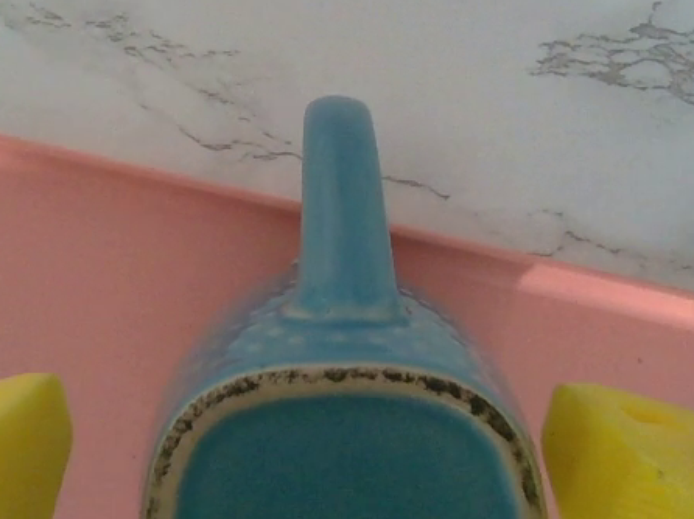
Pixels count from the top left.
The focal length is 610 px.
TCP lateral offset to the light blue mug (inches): 0.2 to the right
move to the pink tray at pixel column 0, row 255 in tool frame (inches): 3.7 to the left / 1.0 down / 3.3 forward
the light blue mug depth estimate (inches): 2.8
